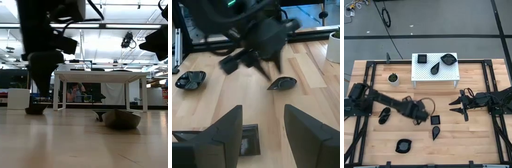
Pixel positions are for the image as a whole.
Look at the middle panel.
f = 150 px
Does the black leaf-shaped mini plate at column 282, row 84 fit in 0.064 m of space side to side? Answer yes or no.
Yes
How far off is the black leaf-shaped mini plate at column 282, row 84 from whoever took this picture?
0.38 m from the camera.
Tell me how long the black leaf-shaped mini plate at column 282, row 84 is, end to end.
It measures roughly 0.06 m.
